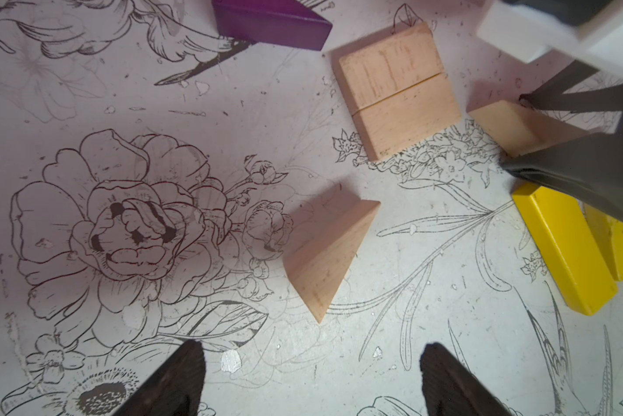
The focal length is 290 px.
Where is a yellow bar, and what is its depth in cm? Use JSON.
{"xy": [549, 210], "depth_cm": 19.0}
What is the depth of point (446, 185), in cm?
19.3
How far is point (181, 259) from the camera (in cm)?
16.2
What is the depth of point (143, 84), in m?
0.16
